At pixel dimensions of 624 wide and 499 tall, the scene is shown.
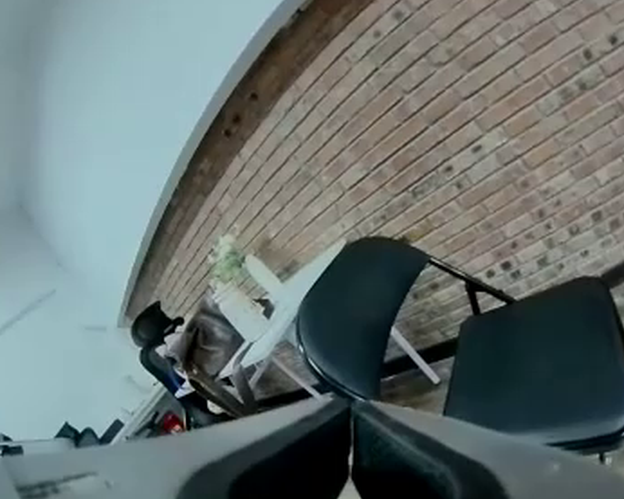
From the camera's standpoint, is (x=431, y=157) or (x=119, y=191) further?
(x=119, y=191)

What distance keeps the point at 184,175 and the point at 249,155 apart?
40.6 centimetres

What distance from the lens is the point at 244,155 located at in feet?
3.54

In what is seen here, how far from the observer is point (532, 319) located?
0.49m

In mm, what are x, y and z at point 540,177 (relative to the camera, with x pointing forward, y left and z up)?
(666, -695, 238)

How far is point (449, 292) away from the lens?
0.98 m

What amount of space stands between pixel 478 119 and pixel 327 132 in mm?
487

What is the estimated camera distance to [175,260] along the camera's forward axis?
1604 millimetres

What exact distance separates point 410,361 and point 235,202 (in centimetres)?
111.1

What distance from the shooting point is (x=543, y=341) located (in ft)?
1.40

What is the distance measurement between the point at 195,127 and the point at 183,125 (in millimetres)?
65

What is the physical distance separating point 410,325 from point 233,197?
3.154 ft

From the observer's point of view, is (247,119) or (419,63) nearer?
(419,63)

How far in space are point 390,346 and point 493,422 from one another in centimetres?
86.7

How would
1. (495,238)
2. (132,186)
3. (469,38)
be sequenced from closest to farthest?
(469,38) < (495,238) < (132,186)

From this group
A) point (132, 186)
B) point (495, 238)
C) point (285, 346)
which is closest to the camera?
point (495, 238)

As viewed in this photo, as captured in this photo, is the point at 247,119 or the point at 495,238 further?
the point at 247,119

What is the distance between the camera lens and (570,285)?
46.5 centimetres

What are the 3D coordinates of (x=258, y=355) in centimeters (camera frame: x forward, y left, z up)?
(60.0, 12.5, -23.9)

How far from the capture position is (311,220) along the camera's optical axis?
1.09m

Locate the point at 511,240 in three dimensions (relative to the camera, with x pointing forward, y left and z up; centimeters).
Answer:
(79.0, -67.6, 3.9)

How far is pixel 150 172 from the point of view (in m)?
1.15

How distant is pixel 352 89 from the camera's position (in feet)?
2.63
